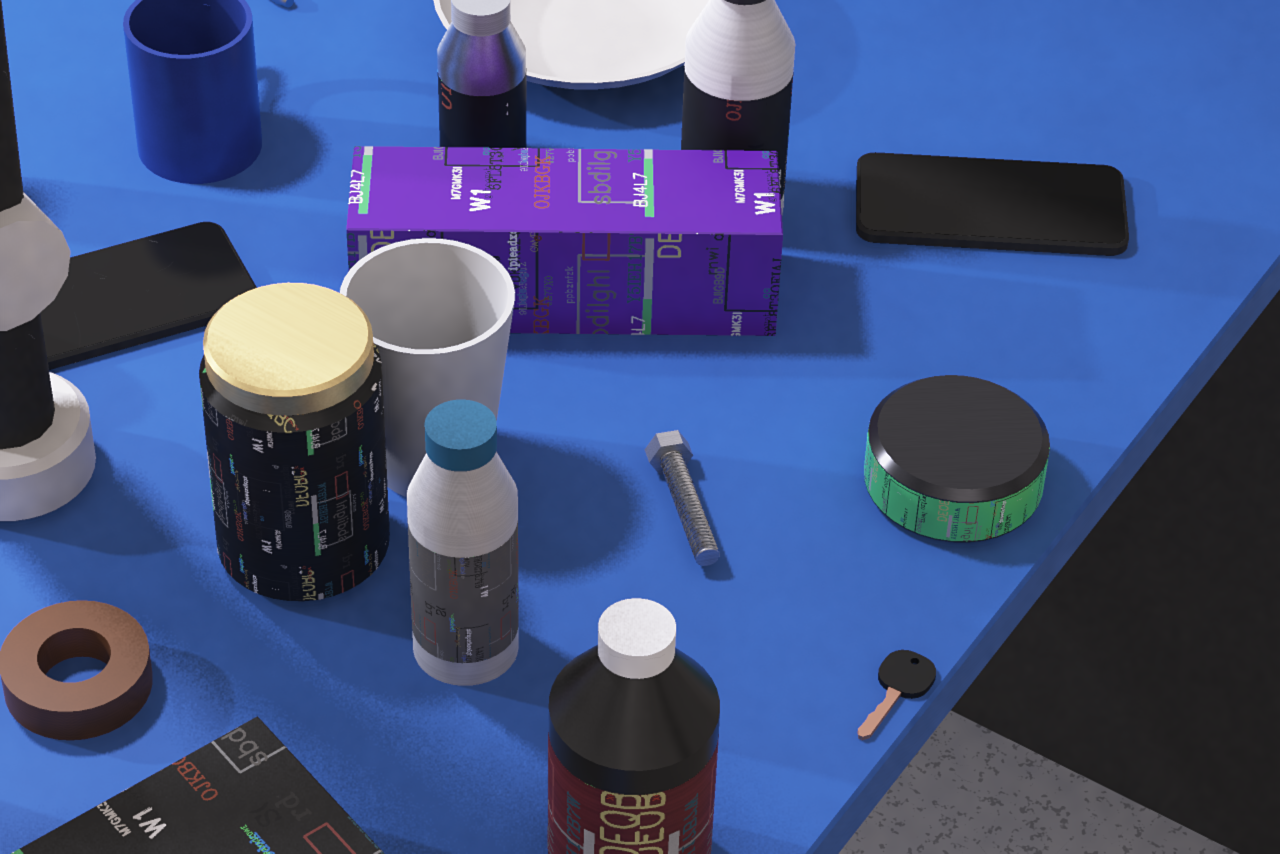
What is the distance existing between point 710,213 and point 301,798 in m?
0.396

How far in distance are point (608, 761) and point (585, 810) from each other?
3.4 cm

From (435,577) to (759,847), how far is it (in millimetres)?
179

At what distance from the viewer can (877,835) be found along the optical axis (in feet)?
7.919

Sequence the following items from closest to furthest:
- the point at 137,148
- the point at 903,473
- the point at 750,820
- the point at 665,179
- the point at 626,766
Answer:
the point at 626,766 < the point at 750,820 < the point at 903,473 < the point at 665,179 < the point at 137,148

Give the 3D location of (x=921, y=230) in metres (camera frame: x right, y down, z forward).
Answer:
(0.145, -0.101, 1.549)

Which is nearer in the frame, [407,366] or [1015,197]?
[407,366]

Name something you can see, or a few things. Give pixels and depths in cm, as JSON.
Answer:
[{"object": "cup", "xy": [429, 315], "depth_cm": 140.9}]

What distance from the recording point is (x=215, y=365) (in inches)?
50.47

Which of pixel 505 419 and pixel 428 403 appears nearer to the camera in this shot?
pixel 428 403

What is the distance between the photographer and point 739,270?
57.83 inches

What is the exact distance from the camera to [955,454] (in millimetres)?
1392

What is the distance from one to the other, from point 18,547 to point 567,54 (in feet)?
1.481

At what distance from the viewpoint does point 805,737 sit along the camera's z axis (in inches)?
51.65

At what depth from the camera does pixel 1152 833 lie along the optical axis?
7.946 ft

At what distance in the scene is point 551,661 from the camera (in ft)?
4.397

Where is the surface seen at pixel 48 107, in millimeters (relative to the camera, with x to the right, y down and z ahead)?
(-319, -172, 1618)

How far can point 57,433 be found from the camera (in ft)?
4.551
